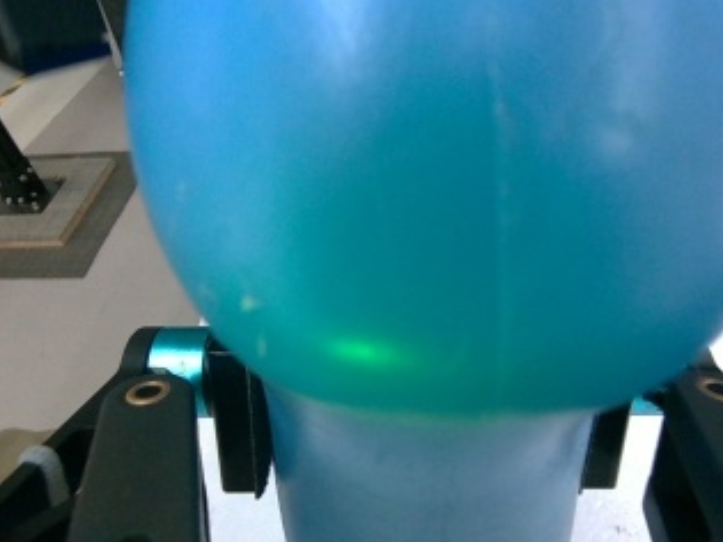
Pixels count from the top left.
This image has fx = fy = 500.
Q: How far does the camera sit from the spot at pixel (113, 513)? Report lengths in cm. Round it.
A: 5 cm
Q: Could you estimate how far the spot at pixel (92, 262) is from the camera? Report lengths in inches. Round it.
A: 54 in
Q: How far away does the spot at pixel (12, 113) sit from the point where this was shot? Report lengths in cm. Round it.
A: 203 cm
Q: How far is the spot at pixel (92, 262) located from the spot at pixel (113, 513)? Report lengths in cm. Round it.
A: 151 cm
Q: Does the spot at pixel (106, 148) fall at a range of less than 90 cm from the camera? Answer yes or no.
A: No
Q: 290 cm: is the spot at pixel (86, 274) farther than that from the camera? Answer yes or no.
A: No
